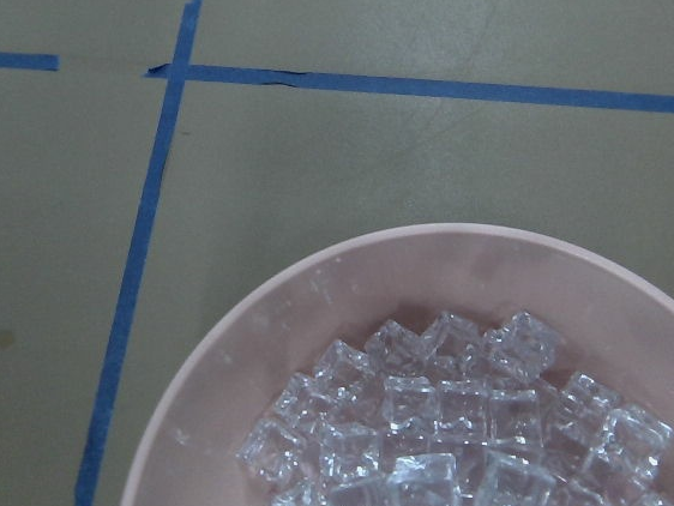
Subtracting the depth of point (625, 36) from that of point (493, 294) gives -0.09 m.
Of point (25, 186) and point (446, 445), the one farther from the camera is point (25, 186).
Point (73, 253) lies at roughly 0.29 m from the camera.
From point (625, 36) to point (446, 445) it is 0.24 m.
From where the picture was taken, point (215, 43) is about 0.32 m away.
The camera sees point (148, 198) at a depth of 0.30 m.
